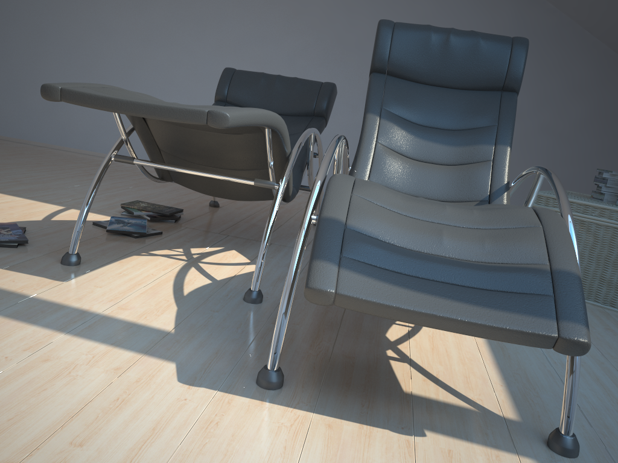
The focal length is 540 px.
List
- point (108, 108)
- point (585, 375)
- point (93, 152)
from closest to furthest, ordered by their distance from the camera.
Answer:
point (108, 108) < point (585, 375) < point (93, 152)

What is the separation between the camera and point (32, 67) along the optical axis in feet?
18.0

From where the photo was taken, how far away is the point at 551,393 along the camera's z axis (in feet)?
5.42

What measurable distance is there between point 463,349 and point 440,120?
112cm

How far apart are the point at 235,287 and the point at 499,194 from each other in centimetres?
118

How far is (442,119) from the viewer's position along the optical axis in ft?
8.25

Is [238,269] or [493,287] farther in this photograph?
[238,269]

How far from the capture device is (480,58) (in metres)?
2.56

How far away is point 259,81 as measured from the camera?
3.36 meters

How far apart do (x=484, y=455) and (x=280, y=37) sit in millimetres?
4498

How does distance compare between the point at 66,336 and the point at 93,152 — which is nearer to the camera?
the point at 66,336

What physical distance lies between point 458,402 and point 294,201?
3.24m

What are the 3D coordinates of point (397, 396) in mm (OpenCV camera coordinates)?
(245, 457, 1481)

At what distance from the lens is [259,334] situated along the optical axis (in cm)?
175

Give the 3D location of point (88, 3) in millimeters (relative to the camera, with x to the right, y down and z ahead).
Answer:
(-2175, -2253, 5278)

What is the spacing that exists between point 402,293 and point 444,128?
4.90 ft

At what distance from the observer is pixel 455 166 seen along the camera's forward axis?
2395 millimetres

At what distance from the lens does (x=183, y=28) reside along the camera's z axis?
517cm

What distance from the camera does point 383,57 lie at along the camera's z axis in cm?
260

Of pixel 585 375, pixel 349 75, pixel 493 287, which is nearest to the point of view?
pixel 493 287

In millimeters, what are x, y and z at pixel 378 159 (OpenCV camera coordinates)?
(311, -321, 2384)

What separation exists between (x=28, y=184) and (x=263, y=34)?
2.59 metres

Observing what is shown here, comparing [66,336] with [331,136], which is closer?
[66,336]
